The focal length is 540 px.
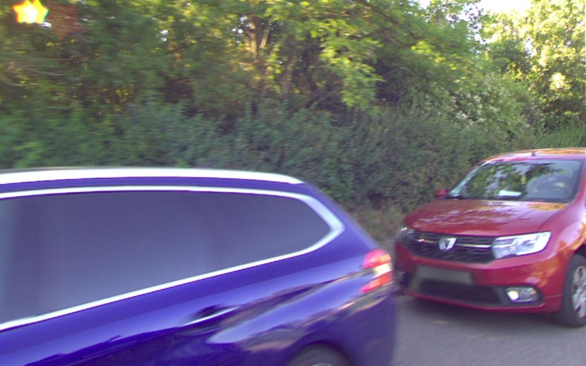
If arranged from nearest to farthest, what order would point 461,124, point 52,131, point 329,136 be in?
1. point 52,131
2. point 329,136
3. point 461,124

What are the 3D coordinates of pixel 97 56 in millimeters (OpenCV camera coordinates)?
(-2135, -1337, 5818)

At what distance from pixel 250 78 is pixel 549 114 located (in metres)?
10.5

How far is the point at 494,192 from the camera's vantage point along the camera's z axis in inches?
225

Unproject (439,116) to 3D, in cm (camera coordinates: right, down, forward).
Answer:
(260, -114, 965)

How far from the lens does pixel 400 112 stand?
10.4 m

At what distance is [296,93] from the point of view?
8.78m

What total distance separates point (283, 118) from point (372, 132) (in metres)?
1.96

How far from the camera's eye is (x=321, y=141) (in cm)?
780

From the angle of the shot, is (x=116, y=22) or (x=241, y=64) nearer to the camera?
(x=116, y=22)

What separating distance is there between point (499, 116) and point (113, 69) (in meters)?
9.14

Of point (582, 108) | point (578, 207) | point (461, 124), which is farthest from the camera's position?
point (582, 108)

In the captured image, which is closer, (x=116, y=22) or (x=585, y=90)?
(x=116, y=22)

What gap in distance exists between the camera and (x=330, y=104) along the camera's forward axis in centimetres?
982

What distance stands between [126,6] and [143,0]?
2.75 feet

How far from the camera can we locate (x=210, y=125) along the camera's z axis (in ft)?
26.0

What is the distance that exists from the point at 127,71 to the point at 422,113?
18.7ft

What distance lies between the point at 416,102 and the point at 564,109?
21.0 ft

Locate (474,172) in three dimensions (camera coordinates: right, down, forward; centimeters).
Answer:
(209, -13, 635)

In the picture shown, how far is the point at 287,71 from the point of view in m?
9.20

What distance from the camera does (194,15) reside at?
6.65 m

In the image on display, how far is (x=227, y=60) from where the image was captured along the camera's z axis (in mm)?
7505

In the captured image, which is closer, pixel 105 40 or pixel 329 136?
pixel 105 40
